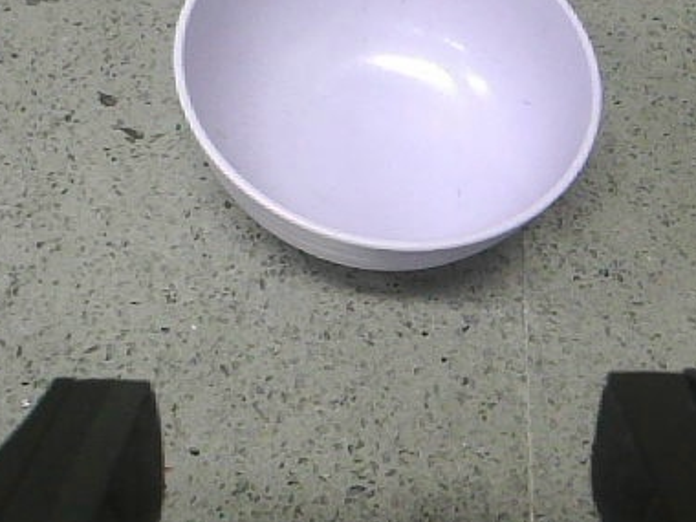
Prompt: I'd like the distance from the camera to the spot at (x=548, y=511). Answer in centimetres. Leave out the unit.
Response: 28.5

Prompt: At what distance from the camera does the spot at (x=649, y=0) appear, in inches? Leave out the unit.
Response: 15.3

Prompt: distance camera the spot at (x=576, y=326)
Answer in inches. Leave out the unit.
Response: 12.3

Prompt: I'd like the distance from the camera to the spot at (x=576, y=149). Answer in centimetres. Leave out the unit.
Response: 27.6

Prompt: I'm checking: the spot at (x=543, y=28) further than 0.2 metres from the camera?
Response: Yes.

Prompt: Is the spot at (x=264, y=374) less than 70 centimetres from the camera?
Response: Yes.

